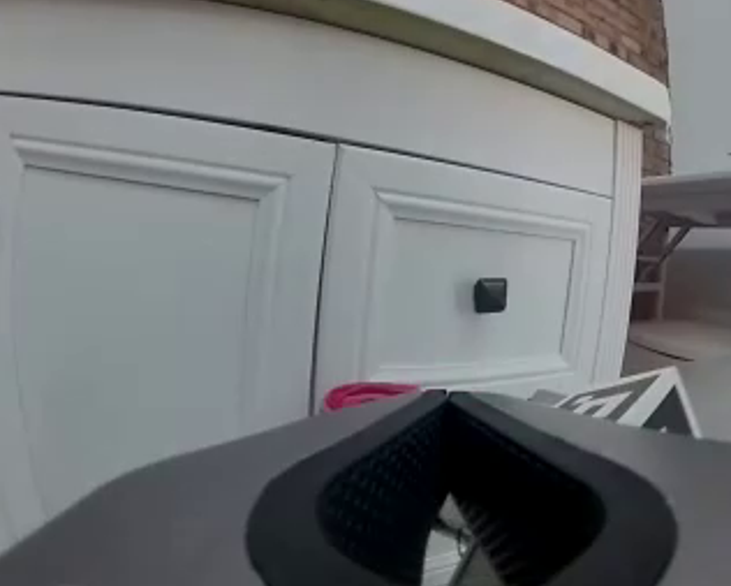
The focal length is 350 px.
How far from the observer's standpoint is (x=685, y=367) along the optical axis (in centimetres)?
50.4

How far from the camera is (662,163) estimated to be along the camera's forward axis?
0.877 m

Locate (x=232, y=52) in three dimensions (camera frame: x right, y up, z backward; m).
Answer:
(-0.108, 0.173, -0.222)

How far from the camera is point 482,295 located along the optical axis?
28.5cm

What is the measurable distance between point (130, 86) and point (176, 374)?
0.697 ft

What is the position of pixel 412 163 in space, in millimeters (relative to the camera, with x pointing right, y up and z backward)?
(36, 102, -261)

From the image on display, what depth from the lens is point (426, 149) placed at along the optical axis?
0.262 m

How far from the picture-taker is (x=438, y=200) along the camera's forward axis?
0.271 m

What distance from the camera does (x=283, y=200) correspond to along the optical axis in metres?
0.250

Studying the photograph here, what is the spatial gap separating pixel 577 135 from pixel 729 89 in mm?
1162

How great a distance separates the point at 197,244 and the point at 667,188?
729 millimetres

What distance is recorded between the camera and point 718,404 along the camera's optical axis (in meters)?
0.453

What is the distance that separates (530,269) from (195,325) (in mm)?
287

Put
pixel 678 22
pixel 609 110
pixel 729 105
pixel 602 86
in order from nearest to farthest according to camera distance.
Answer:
1. pixel 602 86
2. pixel 609 110
3. pixel 729 105
4. pixel 678 22

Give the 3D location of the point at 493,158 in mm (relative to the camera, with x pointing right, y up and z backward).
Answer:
(111, 116, -274)

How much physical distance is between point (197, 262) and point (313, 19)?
0.204 meters

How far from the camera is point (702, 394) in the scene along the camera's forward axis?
18.87 inches

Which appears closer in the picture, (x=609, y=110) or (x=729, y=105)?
(x=609, y=110)

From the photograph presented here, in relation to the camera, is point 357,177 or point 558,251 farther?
point 558,251

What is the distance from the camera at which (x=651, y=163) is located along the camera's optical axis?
33.87 inches

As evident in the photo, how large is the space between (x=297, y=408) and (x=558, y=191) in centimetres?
30.3

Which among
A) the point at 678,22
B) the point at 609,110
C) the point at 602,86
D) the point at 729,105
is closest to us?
the point at 602,86

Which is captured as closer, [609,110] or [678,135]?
[609,110]
